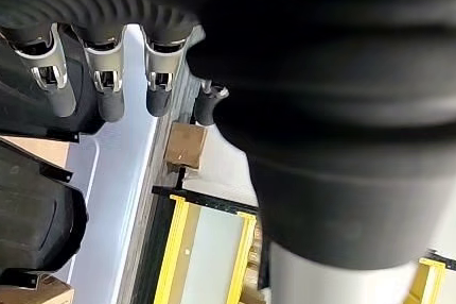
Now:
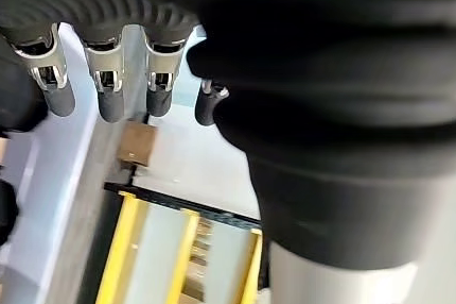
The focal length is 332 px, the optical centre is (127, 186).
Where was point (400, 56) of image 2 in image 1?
on the gripper
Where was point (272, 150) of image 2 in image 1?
on the gripper
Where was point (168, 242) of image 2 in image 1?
[223, 247]
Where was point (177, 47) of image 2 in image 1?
on the gripper
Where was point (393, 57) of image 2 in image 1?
on the gripper
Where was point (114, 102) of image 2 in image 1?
on the gripper
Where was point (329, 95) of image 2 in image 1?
on the gripper
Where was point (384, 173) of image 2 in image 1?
on the gripper
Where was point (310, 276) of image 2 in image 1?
on the gripper
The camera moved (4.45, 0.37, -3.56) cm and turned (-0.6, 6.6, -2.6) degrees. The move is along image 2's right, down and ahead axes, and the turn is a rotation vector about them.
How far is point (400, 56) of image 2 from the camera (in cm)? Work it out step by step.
Match in image 1: it moves with the camera, so can't triangulate
Depth by eye ≈ 4.3 cm
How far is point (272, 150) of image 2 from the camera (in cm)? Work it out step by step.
Match in image 1: it moves with the camera, so can't triangulate
Depth by eye ≈ 5.5 cm
